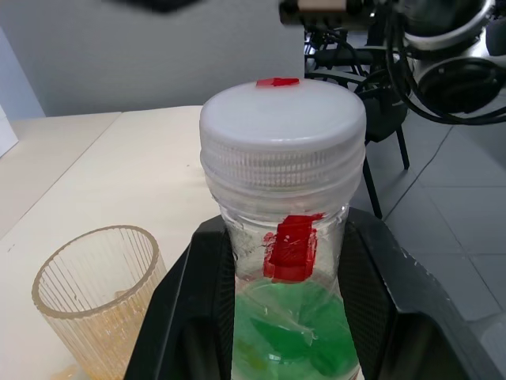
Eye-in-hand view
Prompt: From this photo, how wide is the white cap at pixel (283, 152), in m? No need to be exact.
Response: 0.03 meters.

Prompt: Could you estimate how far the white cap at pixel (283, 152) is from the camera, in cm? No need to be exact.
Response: 6 centimeters.

